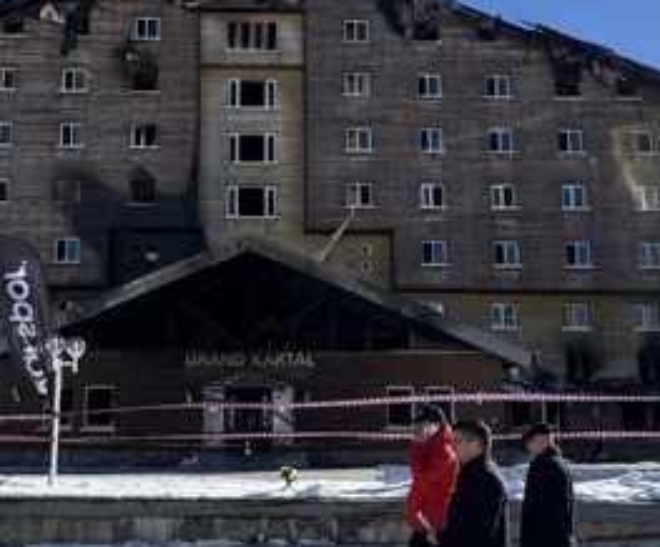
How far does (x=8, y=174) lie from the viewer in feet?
135

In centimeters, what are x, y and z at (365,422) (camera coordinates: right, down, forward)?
(83, 368, 2531)

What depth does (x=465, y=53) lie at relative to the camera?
44.8m

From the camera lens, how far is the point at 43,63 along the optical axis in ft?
139

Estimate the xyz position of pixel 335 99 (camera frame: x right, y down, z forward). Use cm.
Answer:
(18, -755, 4329)

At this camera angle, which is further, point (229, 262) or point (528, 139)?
point (528, 139)

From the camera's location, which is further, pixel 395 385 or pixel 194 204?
pixel 194 204

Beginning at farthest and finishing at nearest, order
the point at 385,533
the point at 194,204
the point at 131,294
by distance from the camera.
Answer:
the point at 194,204 > the point at 131,294 > the point at 385,533

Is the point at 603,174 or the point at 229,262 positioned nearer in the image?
the point at 229,262

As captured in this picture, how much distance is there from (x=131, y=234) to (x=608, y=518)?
3214cm

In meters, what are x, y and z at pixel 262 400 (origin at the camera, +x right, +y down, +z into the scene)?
(-1.72, 3.14, 25.21)

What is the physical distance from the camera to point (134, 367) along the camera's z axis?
24625 millimetres

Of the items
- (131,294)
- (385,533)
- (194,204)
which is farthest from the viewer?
(194,204)

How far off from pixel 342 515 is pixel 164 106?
33.3 m

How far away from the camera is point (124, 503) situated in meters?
11.6

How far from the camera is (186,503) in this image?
11.5m

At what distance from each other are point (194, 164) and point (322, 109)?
6.01 m

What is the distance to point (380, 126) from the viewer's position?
143 ft

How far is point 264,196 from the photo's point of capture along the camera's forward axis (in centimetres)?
4242

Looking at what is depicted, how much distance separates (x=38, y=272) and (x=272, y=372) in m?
7.84

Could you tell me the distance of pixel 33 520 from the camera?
11.6 m

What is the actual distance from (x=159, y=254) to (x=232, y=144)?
19.0 feet

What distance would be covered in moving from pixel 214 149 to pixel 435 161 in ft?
31.1
